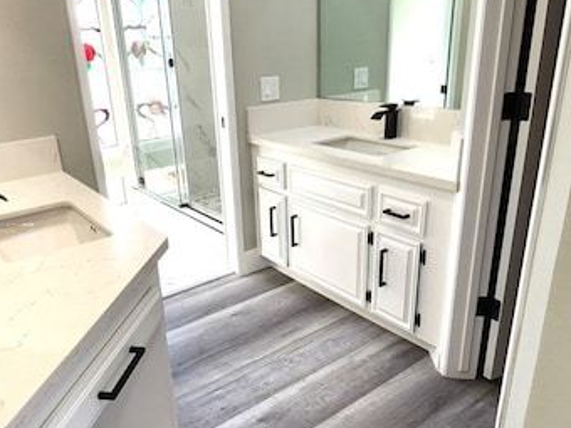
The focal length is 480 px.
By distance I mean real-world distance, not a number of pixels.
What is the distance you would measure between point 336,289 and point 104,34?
3.52 metres

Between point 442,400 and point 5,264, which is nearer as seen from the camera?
point 5,264

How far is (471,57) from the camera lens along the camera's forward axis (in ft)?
5.36

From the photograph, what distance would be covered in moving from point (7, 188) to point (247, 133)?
1.27 meters

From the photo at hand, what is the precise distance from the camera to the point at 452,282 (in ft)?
6.14

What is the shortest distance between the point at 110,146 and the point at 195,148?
1404 millimetres

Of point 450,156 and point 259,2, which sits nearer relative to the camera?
point 450,156

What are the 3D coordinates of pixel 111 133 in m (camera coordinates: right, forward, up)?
(-1.75, 4.97, 0.81)

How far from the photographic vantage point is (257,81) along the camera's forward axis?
8.84ft

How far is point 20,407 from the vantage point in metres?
0.73

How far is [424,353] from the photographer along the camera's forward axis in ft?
7.22

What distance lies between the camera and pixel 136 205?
4.38 meters

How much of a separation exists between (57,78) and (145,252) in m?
1.13

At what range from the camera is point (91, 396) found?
3.13ft

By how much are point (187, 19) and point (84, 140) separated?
1873 millimetres

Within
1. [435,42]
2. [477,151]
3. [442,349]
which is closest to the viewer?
[477,151]

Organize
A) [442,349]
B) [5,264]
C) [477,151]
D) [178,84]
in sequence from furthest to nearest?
[178,84], [442,349], [477,151], [5,264]

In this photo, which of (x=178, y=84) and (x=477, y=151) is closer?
(x=477, y=151)

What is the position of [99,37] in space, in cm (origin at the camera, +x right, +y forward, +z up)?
(-173, 462, 164)

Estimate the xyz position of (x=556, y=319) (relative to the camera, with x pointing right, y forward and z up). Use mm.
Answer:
(596, 1032, -232)

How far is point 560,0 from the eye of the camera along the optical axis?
1.46 metres

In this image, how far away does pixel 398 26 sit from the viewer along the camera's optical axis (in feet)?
8.79

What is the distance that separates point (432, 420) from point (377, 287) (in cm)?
63
